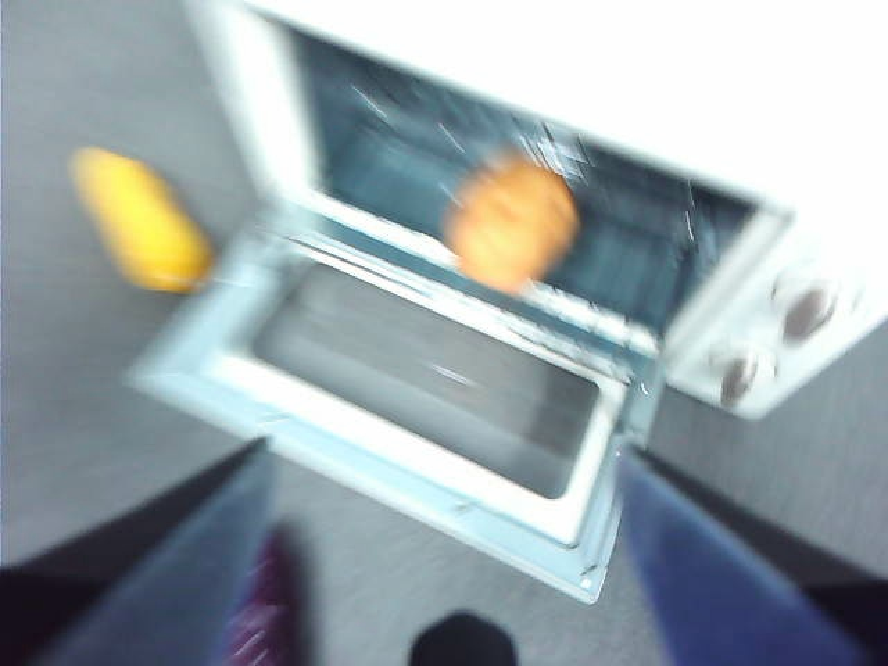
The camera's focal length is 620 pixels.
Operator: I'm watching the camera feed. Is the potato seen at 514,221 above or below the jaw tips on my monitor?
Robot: above
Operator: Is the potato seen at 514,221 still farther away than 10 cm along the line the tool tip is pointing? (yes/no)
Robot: yes
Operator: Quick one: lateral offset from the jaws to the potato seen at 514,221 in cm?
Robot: 3.2 cm right
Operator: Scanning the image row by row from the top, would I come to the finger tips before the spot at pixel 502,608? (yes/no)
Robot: yes
